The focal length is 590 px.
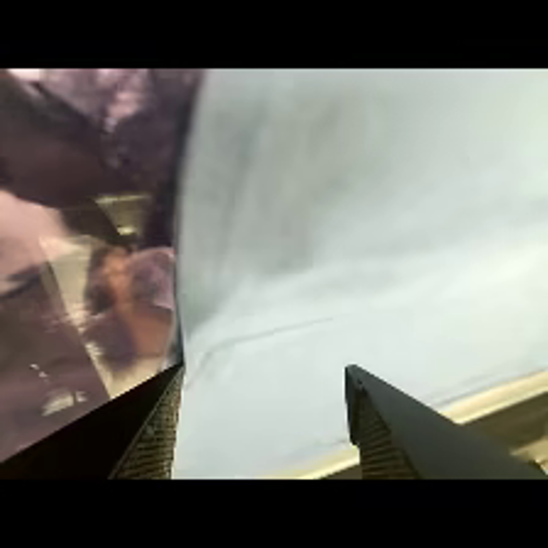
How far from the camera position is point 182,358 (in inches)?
9.77

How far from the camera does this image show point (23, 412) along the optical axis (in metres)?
0.228

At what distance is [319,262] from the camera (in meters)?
0.242

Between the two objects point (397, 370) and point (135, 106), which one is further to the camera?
point (397, 370)

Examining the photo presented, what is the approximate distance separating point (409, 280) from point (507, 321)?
0.123 metres

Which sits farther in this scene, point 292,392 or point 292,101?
point 292,392

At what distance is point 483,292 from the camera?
32.4 cm

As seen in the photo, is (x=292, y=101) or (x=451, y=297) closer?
(x=292, y=101)

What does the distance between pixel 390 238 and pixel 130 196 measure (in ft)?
0.393

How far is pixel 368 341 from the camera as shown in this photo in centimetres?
30.9

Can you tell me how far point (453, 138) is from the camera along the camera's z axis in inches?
8.77

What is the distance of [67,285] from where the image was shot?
191 millimetres

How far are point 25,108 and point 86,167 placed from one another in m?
0.024

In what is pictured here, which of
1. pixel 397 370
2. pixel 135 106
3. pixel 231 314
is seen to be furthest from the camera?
pixel 397 370

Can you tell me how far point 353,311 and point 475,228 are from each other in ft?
0.224

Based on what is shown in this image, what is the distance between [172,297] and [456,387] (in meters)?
0.273

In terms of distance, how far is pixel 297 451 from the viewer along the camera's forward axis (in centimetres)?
37.9

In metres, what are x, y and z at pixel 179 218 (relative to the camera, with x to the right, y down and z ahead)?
(-0.025, -0.021, 0.192)

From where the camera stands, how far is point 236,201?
0.650 feet

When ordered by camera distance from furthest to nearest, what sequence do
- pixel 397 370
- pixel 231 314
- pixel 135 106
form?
pixel 397 370 > pixel 231 314 > pixel 135 106

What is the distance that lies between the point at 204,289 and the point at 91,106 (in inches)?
3.53

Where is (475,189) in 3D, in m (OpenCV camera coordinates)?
(0.093, -0.040, 0.250)

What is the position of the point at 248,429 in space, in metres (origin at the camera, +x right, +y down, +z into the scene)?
(-0.004, 0.081, 0.325)
